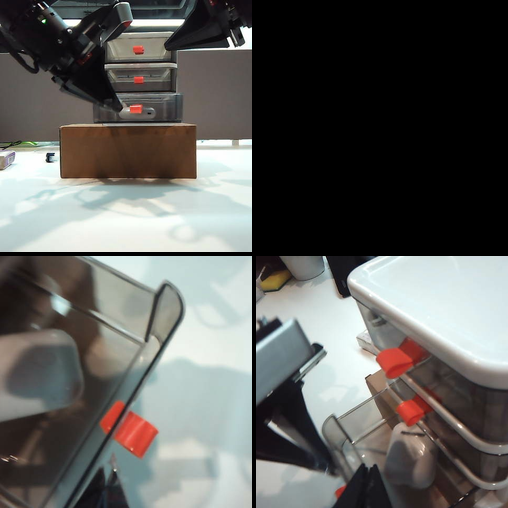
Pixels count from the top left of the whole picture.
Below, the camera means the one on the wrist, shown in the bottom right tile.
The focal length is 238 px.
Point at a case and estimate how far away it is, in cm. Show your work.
Pixel: (411, 460)
Edge pixels: (387, 451), (436, 461)
Span in the image = √((436 − 387)² + (461 − 451)²) = 50 px
True span ≈ 4.4 cm
Depth = focal length × true span / span in the image = 238 × 4.4 / 50 = 20.9 cm
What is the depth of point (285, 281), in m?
0.896
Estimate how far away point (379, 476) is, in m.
0.087
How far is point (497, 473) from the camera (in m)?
0.140
